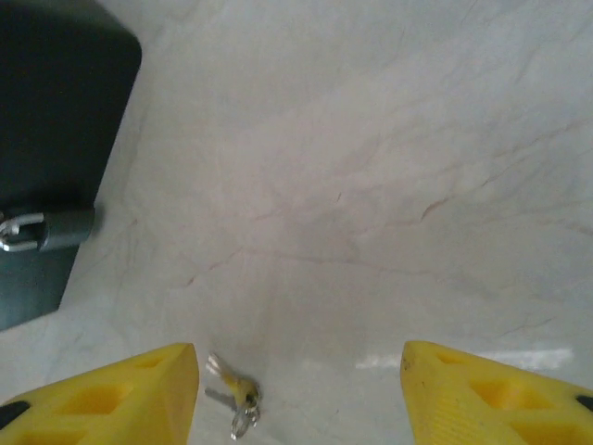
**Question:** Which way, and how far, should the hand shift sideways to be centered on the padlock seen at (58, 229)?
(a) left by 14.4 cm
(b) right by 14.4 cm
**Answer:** (a)

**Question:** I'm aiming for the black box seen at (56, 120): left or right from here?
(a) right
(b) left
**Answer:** (b)

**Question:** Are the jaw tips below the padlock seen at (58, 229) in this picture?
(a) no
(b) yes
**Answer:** (b)

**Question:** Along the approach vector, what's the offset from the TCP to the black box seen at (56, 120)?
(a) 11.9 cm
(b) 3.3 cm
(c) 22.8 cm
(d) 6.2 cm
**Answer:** (a)

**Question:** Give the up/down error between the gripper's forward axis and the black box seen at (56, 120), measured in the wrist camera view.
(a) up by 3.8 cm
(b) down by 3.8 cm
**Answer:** (a)

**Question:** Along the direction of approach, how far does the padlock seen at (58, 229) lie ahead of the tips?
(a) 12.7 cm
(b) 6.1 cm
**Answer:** (a)

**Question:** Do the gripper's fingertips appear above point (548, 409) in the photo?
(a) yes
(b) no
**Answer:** (a)

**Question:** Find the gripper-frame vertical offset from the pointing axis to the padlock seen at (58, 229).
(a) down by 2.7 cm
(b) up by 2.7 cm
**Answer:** (a)

